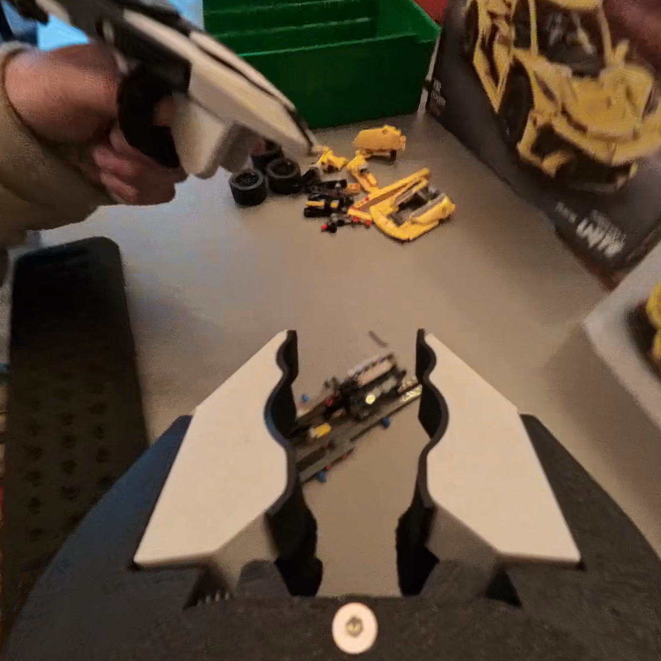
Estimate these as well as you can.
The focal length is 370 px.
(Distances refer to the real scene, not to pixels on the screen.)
Operator: What is the Euclidean distance between pixel [173, 581] and pixel [612, 79]? Reply in plain English.
Robot: Approximately 508 mm.
Operator: How far does pixel [35, 464] lie from the point of view of this shot? Reply in plain English.
Robot: Roughly 293 mm.
Operator: Pixel [93, 85] — depth? Reply in plain English.
Robot: The camera is 230 mm from pixel [93, 85].
